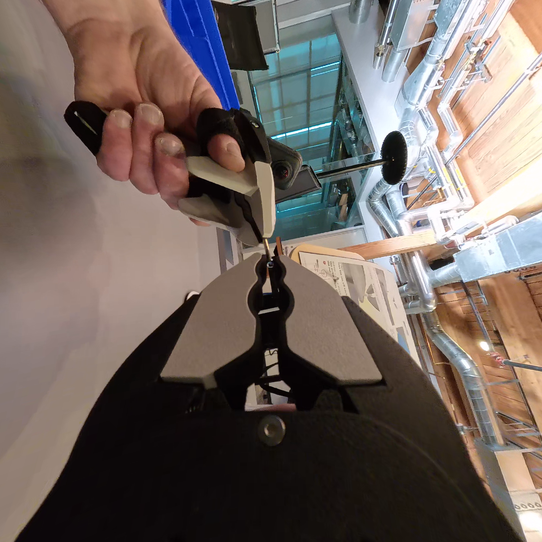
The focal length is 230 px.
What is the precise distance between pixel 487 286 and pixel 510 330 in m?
0.513

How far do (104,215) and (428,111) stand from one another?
148.26 inches

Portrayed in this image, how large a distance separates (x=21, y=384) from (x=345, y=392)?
169mm

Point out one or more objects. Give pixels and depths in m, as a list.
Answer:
- small nut [269, 264]: 0.133 m
- printed instruction sheet [351, 281]: 0.423 m
- screw [267, 245]: 0.150 m

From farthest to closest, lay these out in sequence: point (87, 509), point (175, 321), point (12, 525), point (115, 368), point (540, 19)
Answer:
point (540, 19) > point (115, 368) > point (12, 525) > point (175, 321) > point (87, 509)

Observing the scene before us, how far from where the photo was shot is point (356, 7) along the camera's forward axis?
3.598 meters

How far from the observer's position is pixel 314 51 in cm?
448.7

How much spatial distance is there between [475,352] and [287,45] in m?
6.138

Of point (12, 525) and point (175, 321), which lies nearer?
point (175, 321)

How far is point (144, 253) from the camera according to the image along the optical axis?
0.822 feet

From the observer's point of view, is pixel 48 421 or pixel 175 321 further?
pixel 48 421

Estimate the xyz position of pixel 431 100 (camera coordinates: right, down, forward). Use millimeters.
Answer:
(2118, -2252, 3006)

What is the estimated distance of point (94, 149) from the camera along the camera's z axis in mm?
160

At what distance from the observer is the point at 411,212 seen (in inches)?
120.69

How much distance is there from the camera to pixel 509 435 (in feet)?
9.279

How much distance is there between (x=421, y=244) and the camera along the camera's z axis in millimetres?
2732

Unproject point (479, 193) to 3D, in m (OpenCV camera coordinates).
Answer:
(2.631, -0.983, 2.874)

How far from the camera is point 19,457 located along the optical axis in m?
0.116
